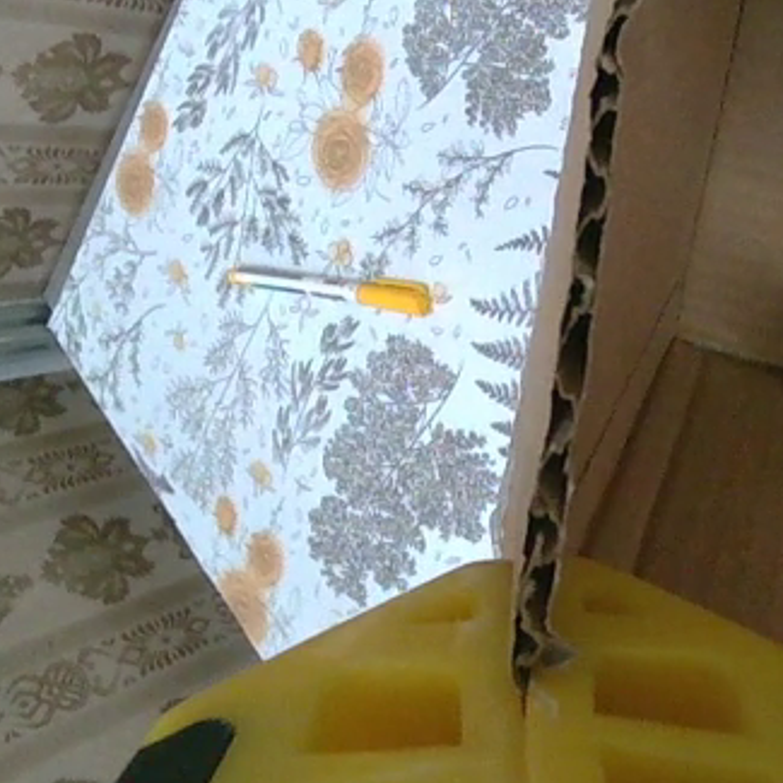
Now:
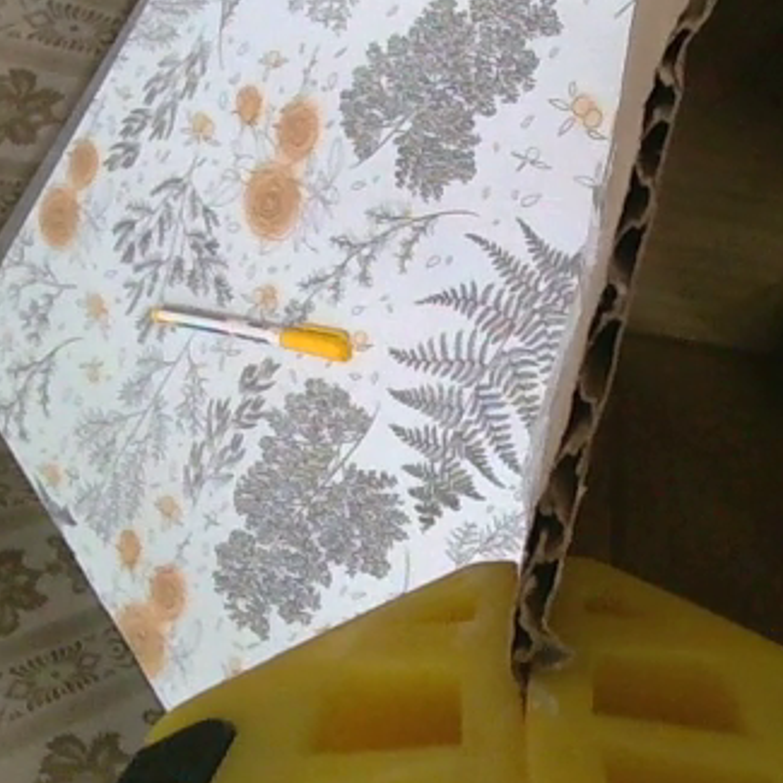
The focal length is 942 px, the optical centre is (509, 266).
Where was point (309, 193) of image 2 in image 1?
[377, 139]
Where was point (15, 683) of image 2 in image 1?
[127, 648]
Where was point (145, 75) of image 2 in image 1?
[206, 29]
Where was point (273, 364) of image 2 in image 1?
[353, 323]
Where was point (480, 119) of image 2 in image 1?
[553, 42]
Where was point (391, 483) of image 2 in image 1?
[480, 442]
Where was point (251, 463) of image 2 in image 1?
[338, 426]
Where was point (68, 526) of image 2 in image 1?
[167, 494]
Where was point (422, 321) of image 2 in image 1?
[503, 268]
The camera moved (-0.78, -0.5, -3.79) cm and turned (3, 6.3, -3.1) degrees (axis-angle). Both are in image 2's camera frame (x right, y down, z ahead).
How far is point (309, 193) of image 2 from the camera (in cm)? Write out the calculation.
Match in image 1: (377, 139)
Lens distortion: small
With the camera's turn undone = (377, 139) rotated by (-3, -6.3, 3.1) degrees = (276, 177)
Parallax in x = 276 − 309 = -33 px
Pixels from centre = 276 − 509 = -233 px
Depth = (focal length × move right − pixels from centre × move ahead) ÷ parallax = (942 × (-0.78) − (-233) × (-3.79)) ÷ (-33) = (-734.76 − 883.07) ÷ (-33) = -1617.83 ÷ (-33) = 49.0 cm
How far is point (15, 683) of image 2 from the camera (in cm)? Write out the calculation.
Match in image 1: (127, 648)
Lens distortion: small
With the camera's turn undone = (127, 648) rotated by (-3, -6.3, 3.1) degrees = (-34, 704)
Parallax in x = -34 − 15 = -49 px
Pixels from centre = -34 − 509 = -543 px
Depth = (focal length × move right − pixels from centre × move ahead) ÷ parallax = (942 × (-0.78) − (-543) × (-3.79)) ÷ (-49) = (-734.76 − 2057.97) ÷ (-49) = -2792.73 ÷ (-49) = 57.0 cm
